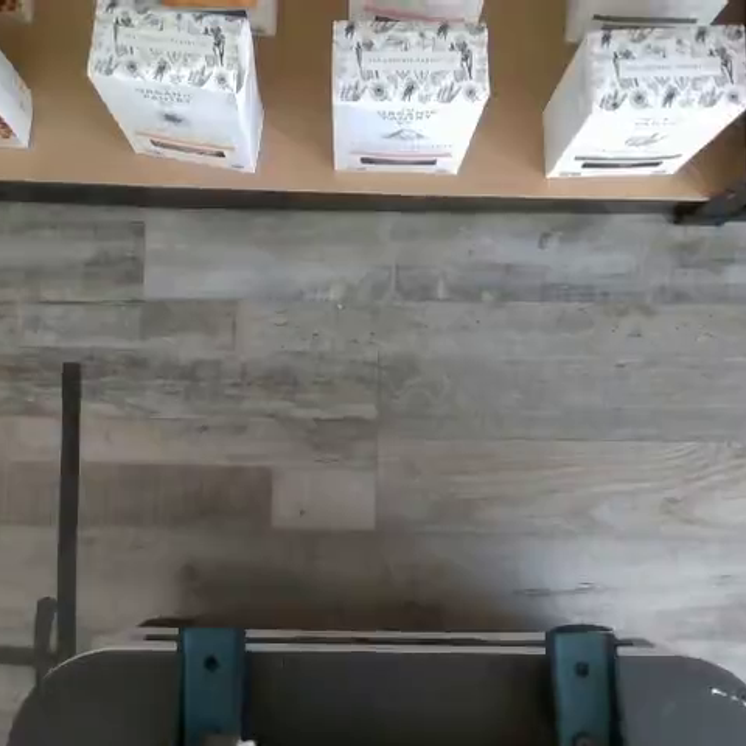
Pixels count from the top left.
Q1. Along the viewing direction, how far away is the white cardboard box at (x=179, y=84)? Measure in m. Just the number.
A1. 0.733

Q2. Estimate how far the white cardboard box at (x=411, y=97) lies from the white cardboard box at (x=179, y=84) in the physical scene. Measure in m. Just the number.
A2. 0.181

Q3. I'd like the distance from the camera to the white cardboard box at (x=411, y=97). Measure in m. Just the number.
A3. 0.732

